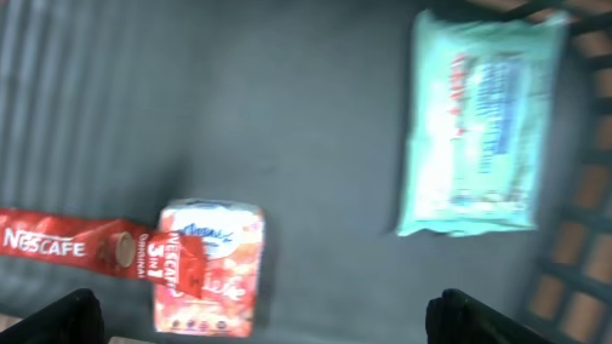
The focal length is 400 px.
Input: how big is the pale green wipes pack lengthwise
Answer in cm.
Output: 11.5 cm
Input: what depth is the pale green wipes pack at
Answer in cm.
Output: 19.9 cm
Input: distance the red Nescafe packet near [113, 247] and the pale green wipes pack near [486, 62]
Answer in cm.
Output: 22.0 cm
Input: how wide the pale green wipes pack is, in cm?
Output: 7.0 cm
Input: For this image, determine the depth of the red Nescafe packet. Answer in cm.
Output: 21.5 cm
